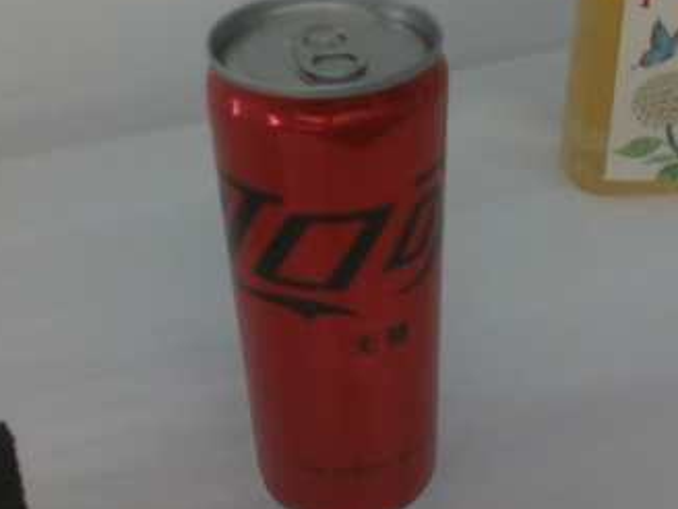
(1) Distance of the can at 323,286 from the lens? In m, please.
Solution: 0.222 metres
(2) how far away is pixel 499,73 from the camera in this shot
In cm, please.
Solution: 52.5 centimetres
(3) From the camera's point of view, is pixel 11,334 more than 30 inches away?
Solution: no
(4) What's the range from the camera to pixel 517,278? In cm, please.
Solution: 38.0 centimetres
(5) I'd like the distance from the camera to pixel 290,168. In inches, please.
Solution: 8.1 inches
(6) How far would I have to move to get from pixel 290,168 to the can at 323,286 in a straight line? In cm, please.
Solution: 3.2 centimetres
